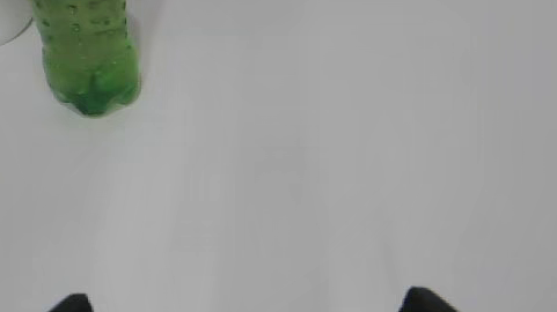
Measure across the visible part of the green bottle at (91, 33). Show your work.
True size ≈ 4.6 cm
Edge pixels: (43, 40), (128, 28)
Apparent size = √((128 - 43)² + (40 - 28)²) = 86 px
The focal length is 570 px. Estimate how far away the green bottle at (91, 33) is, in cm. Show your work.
Depth = focal length × true size / apparent size = 570 × 4.6 / 86 = 30.5 cm
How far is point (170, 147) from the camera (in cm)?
34.7
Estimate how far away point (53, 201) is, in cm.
32.1
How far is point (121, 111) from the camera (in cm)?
36.2
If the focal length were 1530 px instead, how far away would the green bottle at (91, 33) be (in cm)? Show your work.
Depth = focal length × true size / apparent size = 1530 × 4.6 / 86 = 81.8 cm
